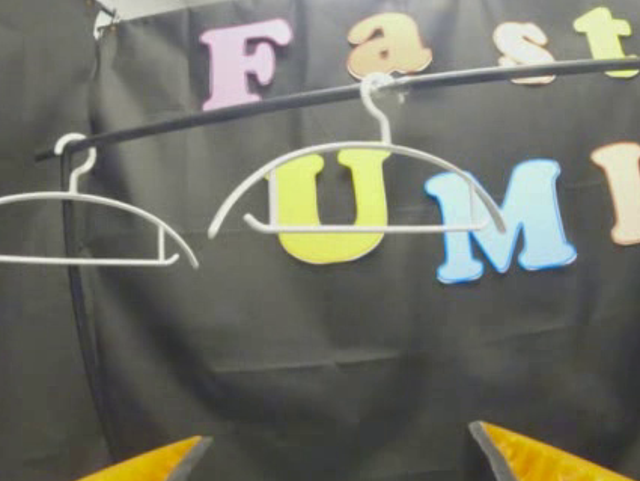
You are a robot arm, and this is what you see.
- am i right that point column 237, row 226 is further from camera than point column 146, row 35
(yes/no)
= No
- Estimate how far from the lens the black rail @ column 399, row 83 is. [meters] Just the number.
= 0.55
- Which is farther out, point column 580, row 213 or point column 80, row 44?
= point column 80, row 44
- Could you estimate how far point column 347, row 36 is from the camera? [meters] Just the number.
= 1.33
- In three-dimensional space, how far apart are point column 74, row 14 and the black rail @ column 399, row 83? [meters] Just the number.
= 1.34
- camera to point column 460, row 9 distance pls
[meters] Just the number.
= 1.26
